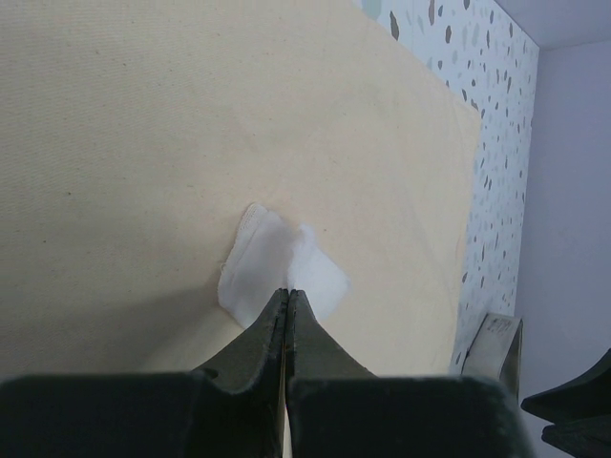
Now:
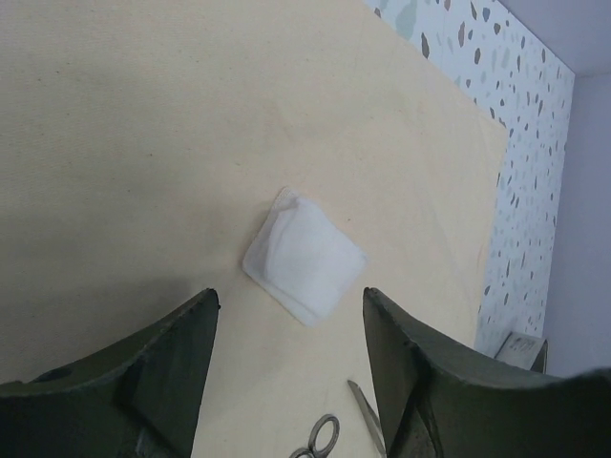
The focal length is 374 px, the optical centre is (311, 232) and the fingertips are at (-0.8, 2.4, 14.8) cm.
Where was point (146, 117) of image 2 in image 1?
[57, 145]
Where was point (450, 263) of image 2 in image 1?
[429, 259]
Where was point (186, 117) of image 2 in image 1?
[116, 139]
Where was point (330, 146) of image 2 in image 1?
[300, 151]
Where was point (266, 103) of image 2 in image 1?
[220, 110]
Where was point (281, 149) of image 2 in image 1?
[242, 161]
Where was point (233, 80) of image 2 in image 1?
[175, 85]
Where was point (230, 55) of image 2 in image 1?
[169, 54]
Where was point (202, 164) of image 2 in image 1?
[145, 193]
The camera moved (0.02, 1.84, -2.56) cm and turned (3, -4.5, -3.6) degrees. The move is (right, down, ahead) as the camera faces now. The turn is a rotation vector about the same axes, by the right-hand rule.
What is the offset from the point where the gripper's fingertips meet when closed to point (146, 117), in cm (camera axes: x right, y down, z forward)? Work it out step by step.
Match in image 1: (57, 145)
Lens distortion: small
Corrected for the turn = (57, 145) rotated by (-3, 4.5, 3.6) degrees = (105, 155)
Shift in x = 105 − 146 = -41 px
Pixels from centre = 105 − 311 = -206 px
Depth = (focal length × move right − pixels from centre × move ahead) / shift = (374 × 0.02 − (-206) × (-2.56)) / (-41) = (7.48 − 527.36) / (-41) = -519.88 / (-41) = 12.7 cm
Right of the camera = (x − centre x) × depth / focal length = (146 − 311) × 12.7 / 374 = -5.6 cm
Down from the camera = (y − centre y) × depth / focal length = (117 − 232) × 12.7 / 374 = -3.9 cm
From the fingertips = (right, down, depth) − fingertips = (-5.6, -3.9, 12.7) − (-0.8, 2.4, 14.8) = (-4.8, -6.3, -2.1) cm
If I closed now, would that point be between the fingertips? no
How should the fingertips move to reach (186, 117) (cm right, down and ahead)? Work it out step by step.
Match in image 1: (116, 139)
Lens distortion: small
Corrected for the turn = (116, 139) rotated by (-3, 4.5, 3.6) degrees = (159, 152)
Shift in y = 152 − 117 = 35 px
Pixels from centre = 152 − 232 = -80 px
Depth = (focal length × move down − pixels from centre × move ahead) / shift = (374 × 1.84 − (-80) × (-2.56)) / 35 = (688.16 − 204.8) / 35 = 483.36 / 35 = 13.8 cm
Right of the camera = (x − centre x) × depth / focal length = (186 − 311) × 13.8 / 374 = -4.6 cm
Down from the camera = (y − centre y) × depth / focal length = (117 − 232) × 13.8 / 374 = -4.2 cm
From the fingertips = (right, down, depth) − fingertips = (-4.6, -4.2, 13.8) − (-0.8, 2.4, 14.8) = (-3.8, -6.6, -1.0) cm
If I closed now, would that point be between the fingertips? no
